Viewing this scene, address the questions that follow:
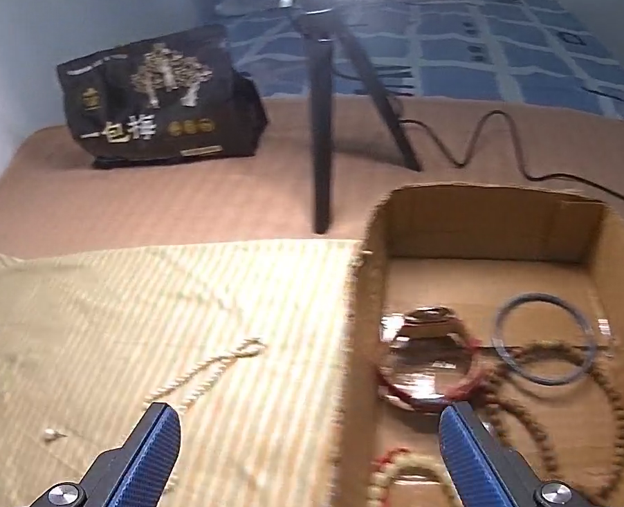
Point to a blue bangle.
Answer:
[546,339]

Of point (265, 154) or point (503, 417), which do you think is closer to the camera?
point (503, 417)

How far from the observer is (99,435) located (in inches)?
9.60

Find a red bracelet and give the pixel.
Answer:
(425, 360)

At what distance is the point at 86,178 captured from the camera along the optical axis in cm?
48.8

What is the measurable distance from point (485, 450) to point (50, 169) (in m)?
0.640

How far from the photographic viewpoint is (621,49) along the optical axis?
115.5 centimetres

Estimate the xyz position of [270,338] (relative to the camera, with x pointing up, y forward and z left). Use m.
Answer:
(-0.057, 0.281, 0.028)

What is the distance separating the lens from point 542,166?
37.5 cm

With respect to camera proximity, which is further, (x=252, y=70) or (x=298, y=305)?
(x=252, y=70)

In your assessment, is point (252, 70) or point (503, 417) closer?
point (503, 417)

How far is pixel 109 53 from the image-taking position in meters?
0.394

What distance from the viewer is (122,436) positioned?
9.50 inches

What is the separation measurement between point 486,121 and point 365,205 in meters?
0.200

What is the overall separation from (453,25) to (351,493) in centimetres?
86.7

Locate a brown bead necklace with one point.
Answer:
[619,424]

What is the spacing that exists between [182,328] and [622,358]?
0.303 meters

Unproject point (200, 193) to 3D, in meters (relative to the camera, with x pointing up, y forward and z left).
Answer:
(0.062, 0.417, 0.112)

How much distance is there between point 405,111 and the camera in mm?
475

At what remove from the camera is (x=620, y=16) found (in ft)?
3.500

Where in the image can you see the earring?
(52, 434)
